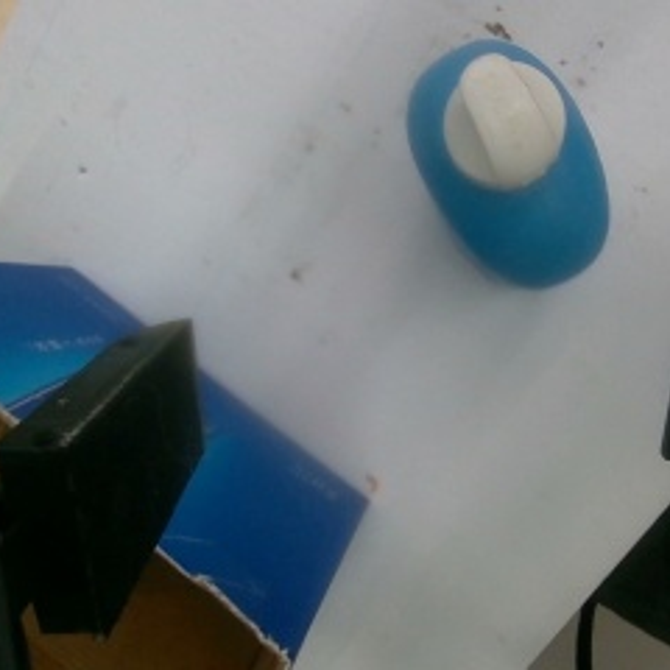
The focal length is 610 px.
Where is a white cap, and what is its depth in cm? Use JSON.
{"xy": [503, 115], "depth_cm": 15.4}
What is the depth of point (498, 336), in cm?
35.5
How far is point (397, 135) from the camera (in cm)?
35.2
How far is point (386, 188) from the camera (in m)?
0.356
